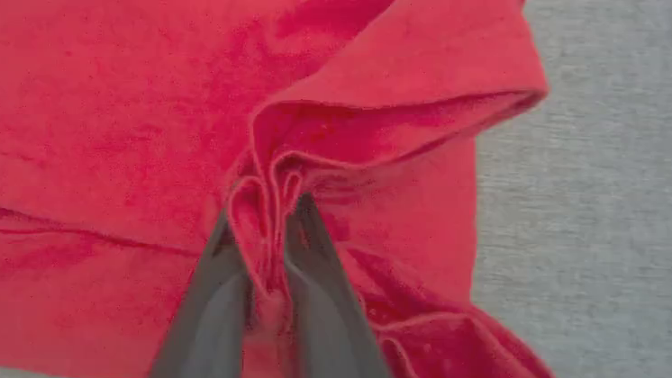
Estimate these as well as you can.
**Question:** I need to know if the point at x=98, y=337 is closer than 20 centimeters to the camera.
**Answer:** Yep.

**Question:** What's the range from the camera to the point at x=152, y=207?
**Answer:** 14.2 centimeters.

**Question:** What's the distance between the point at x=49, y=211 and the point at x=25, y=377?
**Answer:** 6.1 centimeters.

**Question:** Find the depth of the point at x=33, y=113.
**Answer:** 14.2 centimeters.

